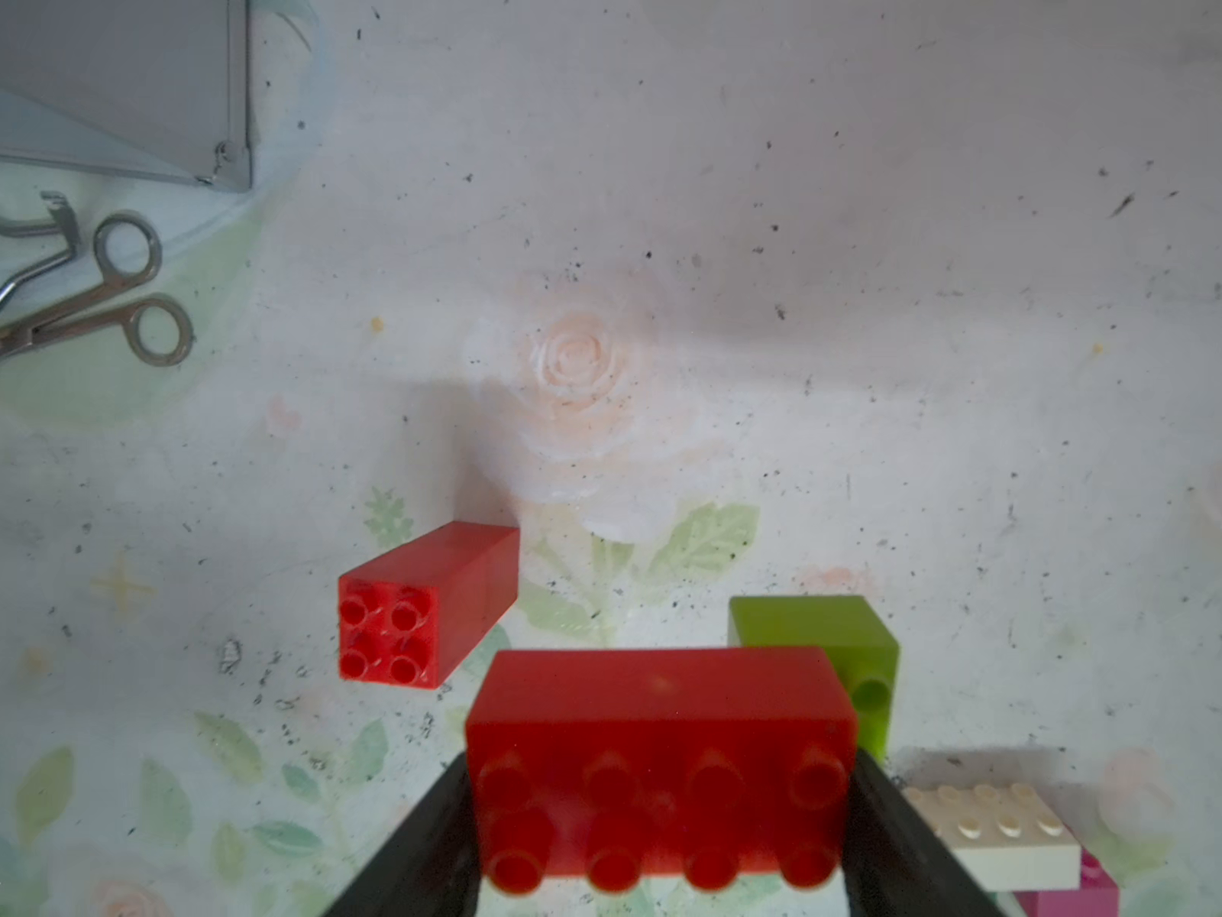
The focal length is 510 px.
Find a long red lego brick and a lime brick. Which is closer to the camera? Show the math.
Long red lego brick: pixel (658, 716), depth ~ 8.3 cm
Lime brick: pixel (840, 644), depth ~ 10.5 cm
Depths: 8.3 < 10.5
Closer: long red lego brick
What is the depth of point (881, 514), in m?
0.221
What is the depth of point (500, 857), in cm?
8.3
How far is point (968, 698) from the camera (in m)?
0.231
